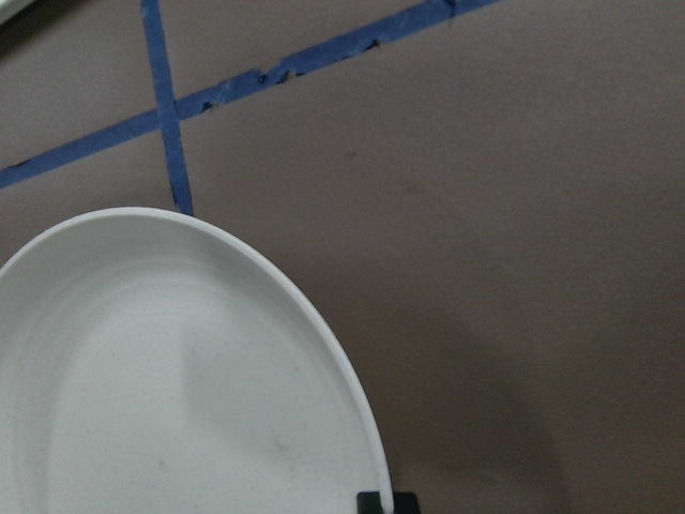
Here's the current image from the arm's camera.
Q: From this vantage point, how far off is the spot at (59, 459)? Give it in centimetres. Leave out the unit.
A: 23.0
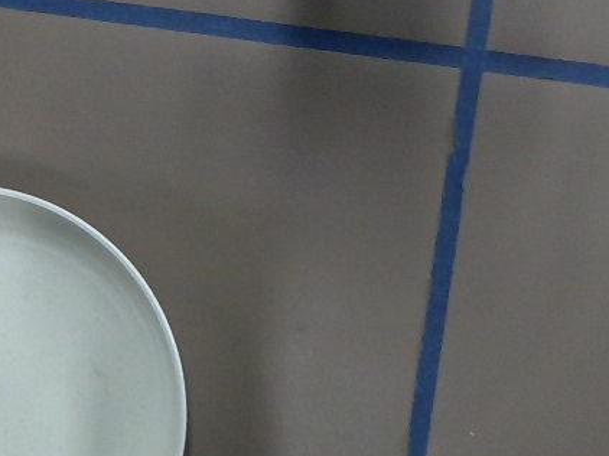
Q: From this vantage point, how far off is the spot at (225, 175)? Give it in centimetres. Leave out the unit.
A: 31.0
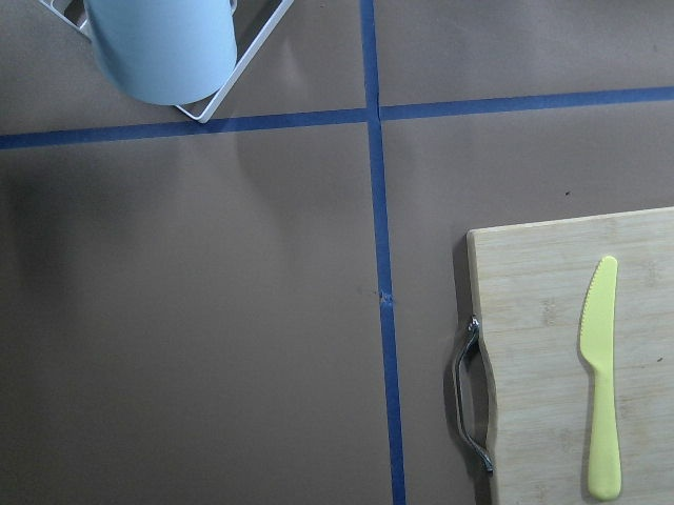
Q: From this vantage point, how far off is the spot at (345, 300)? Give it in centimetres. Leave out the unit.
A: 35.9
